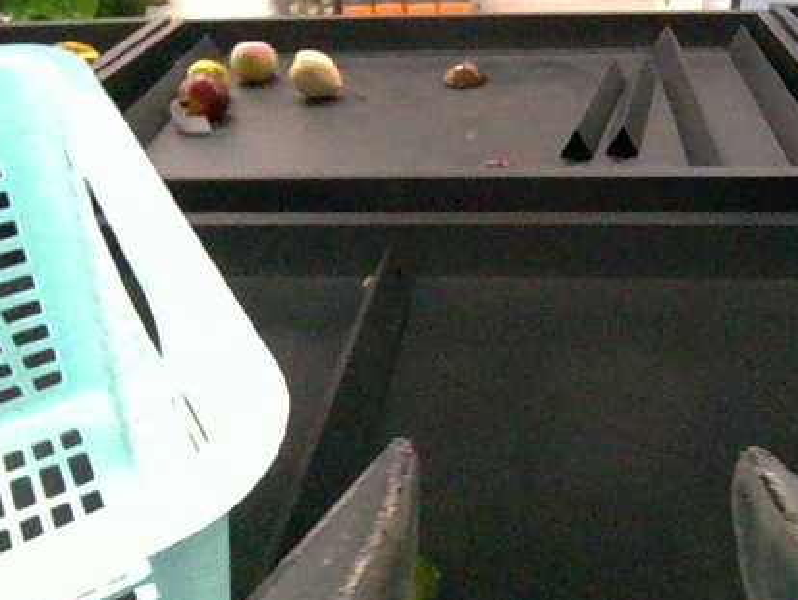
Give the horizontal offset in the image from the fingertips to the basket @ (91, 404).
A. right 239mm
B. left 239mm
B. left 239mm
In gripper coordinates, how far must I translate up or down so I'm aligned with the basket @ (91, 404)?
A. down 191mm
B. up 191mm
A. down 191mm
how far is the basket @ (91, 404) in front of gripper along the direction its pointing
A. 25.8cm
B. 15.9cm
A. 25.8cm
